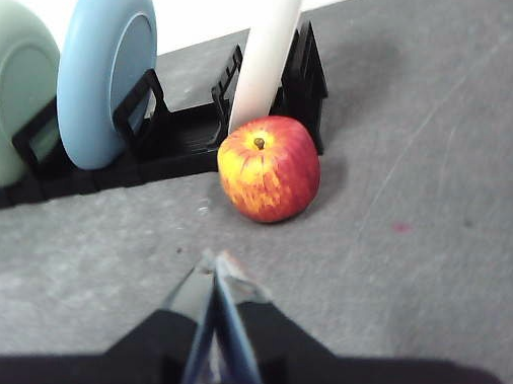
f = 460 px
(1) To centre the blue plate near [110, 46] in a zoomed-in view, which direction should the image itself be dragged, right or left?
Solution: right
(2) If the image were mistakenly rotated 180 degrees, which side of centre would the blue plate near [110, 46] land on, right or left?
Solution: right
